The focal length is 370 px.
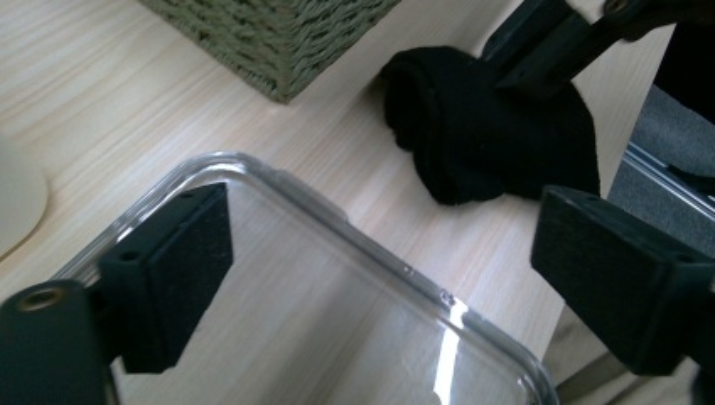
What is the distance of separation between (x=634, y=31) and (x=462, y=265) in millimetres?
117

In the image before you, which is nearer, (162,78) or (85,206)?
(85,206)

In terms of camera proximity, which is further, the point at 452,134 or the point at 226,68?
the point at 226,68

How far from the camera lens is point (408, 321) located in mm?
163

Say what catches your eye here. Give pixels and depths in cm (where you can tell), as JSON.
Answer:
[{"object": "black sock", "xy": [481, 144], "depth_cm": 17.7}, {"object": "clear tray", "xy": [338, 321]}]

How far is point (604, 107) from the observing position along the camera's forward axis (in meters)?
0.248

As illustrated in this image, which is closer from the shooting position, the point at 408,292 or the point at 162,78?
the point at 408,292

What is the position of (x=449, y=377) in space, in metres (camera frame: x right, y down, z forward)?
(0.040, 0.075, 0.156)

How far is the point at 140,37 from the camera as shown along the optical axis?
20.2 cm

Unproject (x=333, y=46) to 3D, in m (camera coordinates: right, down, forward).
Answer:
(-0.013, -0.086, 0.202)

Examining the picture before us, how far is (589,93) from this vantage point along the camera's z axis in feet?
0.821

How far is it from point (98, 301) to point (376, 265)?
0.120 m

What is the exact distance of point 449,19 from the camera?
10.13 inches

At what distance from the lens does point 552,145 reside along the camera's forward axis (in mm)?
184

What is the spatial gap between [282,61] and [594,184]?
174 millimetres

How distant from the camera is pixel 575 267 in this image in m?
0.082

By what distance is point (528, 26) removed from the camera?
0.541 ft

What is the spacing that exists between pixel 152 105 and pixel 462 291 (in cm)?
18.1
